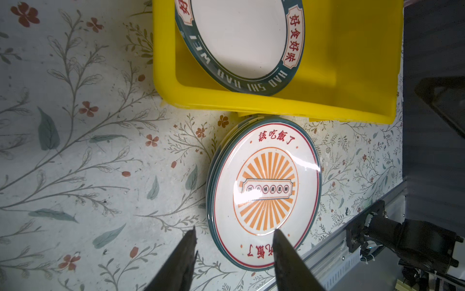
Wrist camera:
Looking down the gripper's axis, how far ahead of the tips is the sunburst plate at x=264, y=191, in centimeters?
~12.8 cm
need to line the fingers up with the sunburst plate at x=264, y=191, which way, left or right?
Right
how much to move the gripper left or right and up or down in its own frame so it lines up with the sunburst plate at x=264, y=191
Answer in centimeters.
Right 5.0 cm, down 8.0 cm
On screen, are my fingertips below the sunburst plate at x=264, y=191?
Yes
